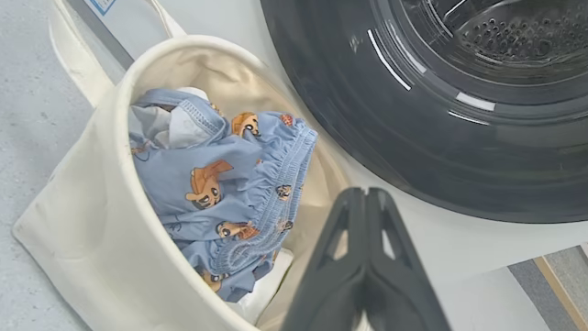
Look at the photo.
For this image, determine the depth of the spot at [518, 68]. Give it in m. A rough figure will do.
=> 0.43m
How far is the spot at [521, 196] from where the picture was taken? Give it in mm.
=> 422mm
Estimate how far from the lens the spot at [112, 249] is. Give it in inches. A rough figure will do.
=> 15in
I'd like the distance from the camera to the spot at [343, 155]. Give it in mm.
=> 534mm
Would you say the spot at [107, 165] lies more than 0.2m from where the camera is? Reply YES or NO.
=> YES
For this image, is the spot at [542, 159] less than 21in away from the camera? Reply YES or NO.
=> YES
